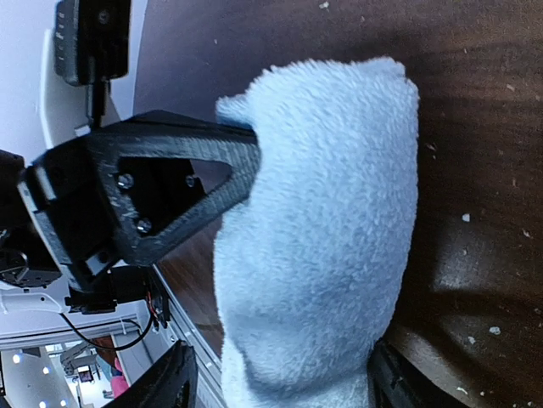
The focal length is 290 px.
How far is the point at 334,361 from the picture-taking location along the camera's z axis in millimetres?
84

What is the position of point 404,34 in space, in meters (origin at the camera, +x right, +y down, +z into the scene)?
(0.050, -0.065, 0.091)

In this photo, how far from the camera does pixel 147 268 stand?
441mm

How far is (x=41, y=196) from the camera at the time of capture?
9.2 cm

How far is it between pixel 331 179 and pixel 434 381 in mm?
95

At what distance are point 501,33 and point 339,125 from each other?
6.7 cm

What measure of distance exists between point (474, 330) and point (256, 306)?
0.079 metres

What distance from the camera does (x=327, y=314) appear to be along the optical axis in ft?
0.272

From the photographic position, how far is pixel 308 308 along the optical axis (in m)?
0.083

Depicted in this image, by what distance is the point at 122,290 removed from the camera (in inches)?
15.79

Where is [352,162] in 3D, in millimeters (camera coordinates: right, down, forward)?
(20, -10, 74)

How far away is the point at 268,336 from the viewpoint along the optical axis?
0.284 ft

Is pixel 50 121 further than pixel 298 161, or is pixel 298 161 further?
pixel 50 121

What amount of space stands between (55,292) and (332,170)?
42.3 centimetres

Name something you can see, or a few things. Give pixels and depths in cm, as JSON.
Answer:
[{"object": "roll", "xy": [332, 212], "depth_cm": 7.6}]

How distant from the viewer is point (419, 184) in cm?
9.6

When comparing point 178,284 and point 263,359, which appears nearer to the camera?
point 263,359

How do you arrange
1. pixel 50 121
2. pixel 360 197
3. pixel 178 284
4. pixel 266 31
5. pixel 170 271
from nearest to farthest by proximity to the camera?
1. pixel 360 197
2. pixel 50 121
3. pixel 266 31
4. pixel 178 284
5. pixel 170 271
